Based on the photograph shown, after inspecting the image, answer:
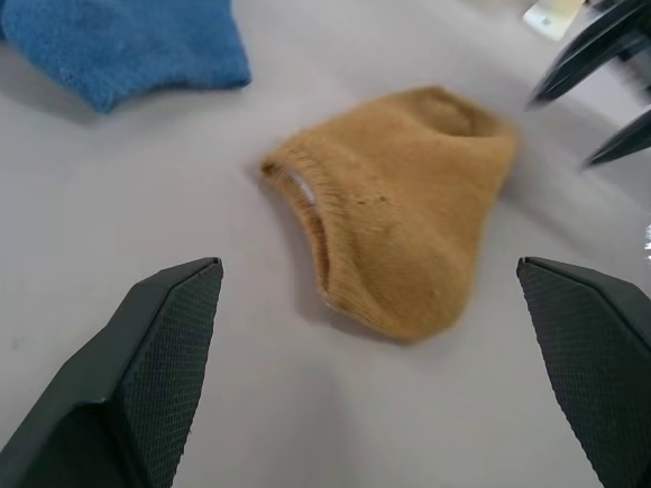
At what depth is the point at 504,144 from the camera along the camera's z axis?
206mm

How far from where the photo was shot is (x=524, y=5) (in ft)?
1.396

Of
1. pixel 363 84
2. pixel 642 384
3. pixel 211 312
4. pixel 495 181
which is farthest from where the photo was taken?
pixel 363 84

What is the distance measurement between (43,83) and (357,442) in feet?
0.522

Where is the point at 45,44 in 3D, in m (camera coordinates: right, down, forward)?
(-0.090, -0.064, 0.141)

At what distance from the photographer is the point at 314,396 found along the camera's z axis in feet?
0.406

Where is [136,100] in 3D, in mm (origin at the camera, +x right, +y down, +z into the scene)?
(-71, -54, 167)

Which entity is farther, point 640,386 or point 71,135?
point 71,135

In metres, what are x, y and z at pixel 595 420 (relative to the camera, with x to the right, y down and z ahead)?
(0.045, 0.030, 0.074)

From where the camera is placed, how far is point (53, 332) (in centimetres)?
11.0

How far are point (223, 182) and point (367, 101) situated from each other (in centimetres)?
10.2

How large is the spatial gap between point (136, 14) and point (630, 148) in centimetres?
23.1

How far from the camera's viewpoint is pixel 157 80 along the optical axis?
16.7cm

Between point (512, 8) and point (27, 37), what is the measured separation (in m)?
0.409

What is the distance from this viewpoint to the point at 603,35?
210 millimetres

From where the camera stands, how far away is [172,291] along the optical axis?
0.251 ft

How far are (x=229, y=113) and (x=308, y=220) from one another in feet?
0.207

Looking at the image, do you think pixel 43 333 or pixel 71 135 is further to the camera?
pixel 71 135

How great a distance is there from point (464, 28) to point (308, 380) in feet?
1.018

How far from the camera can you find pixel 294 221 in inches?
6.33

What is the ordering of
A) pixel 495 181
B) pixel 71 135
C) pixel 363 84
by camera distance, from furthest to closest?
pixel 363 84, pixel 495 181, pixel 71 135

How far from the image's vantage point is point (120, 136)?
15.4cm

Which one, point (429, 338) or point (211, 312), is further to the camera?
point (429, 338)
